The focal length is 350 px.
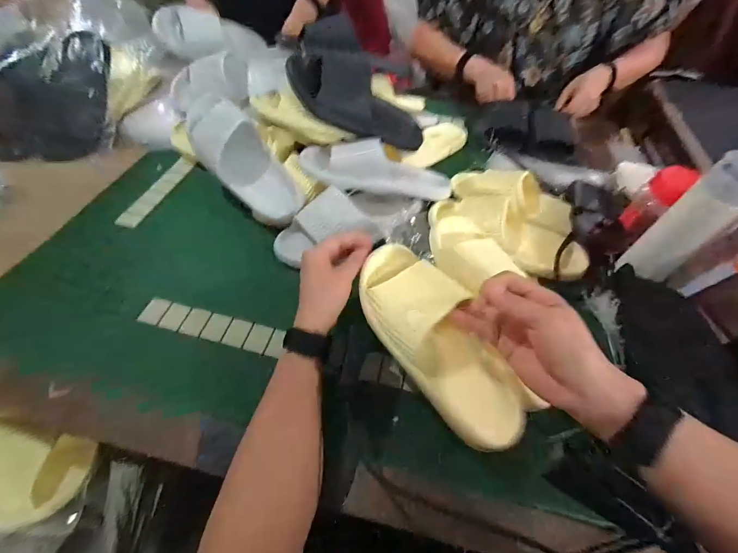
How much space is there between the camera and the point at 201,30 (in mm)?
772

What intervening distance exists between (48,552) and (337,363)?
38.8 centimetres

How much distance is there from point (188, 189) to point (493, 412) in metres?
0.64

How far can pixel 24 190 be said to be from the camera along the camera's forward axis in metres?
0.61

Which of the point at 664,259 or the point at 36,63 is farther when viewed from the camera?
the point at 36,63

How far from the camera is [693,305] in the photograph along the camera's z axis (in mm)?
471

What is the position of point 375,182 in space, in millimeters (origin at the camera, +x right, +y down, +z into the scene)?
(12, -160, 586)

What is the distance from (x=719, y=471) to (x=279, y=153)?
2.295 feet

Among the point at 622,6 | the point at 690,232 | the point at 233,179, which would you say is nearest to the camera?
the point at 690,232

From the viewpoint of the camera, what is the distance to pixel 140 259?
58.5 cm

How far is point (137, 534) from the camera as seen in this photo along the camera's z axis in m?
0.37

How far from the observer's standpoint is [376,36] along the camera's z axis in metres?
1.71

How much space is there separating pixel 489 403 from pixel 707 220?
34.8 centimetres

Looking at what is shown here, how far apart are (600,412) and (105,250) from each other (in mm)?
680

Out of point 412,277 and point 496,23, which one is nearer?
point 412,277

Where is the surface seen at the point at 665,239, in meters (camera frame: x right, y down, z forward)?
(0.393, -0.049, 0.459)

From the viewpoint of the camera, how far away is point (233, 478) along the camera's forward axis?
0.33 meters

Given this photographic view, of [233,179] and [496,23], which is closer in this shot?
[233,179]

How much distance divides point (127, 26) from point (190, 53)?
0.18 m

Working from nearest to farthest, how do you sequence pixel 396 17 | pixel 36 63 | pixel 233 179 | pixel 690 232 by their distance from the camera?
1. pixel 690 232
2. pixel 233 179
3. pixel 36 63
4. pixel 396 17

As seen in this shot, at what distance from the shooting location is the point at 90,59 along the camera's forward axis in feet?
2.24

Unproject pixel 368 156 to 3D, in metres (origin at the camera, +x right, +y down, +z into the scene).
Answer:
(-0.001, -0.198, 0.572)

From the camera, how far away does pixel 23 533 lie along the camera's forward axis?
382 millimetres
